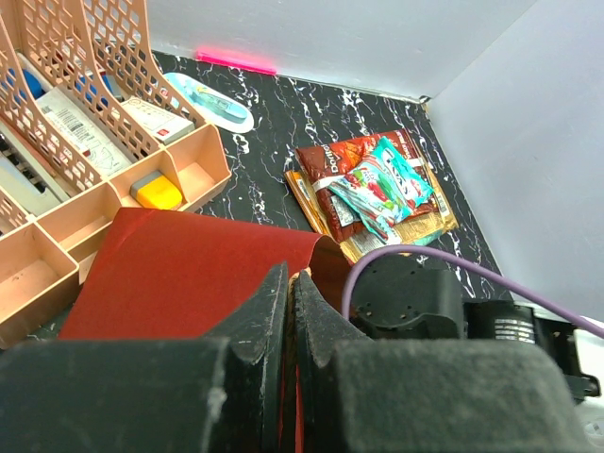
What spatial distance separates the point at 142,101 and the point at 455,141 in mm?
751

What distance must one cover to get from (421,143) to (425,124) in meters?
0.08

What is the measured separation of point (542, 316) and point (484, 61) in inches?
31.59

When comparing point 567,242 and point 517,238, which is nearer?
point 567,242

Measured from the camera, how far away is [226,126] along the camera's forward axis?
0.61 metres

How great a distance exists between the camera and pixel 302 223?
0.60 m

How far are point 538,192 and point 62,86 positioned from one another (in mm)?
871

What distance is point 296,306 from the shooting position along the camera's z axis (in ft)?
0.33

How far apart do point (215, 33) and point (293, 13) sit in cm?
14.5

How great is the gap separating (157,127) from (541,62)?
2.556 feet

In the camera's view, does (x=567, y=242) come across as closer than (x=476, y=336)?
No

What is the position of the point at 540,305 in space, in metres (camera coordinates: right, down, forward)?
(0.187, 0.058, 0.279)

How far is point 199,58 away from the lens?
661 millimetres

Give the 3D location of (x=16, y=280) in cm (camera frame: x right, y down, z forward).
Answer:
(-29.0, 5.4, 37.9)

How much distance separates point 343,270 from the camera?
258 mm

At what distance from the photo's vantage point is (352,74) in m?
0.83

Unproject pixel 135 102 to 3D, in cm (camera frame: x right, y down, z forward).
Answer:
(-22.2, -17.6, 51.0)

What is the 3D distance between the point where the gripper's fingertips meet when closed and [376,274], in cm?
12.2

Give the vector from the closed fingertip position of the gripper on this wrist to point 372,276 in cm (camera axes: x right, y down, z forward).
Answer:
(5.5, 1.4, 10.7)

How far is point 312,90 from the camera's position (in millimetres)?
771

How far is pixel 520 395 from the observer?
3.0 centimetres

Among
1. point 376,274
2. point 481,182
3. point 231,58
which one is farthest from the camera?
point 481,182

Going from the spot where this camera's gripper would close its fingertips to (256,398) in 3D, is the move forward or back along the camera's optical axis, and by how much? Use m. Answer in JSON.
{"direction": "back", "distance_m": 0.099}

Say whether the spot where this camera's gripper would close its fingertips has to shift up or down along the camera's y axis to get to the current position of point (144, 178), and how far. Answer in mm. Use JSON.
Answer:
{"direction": "up", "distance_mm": 81}

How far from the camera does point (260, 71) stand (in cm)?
72.1

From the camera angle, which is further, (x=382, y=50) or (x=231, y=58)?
(x=382, y=50)

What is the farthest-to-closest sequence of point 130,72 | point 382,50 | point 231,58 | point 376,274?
point 382,50 > point 231,58 > point 130,72 > point 376,274
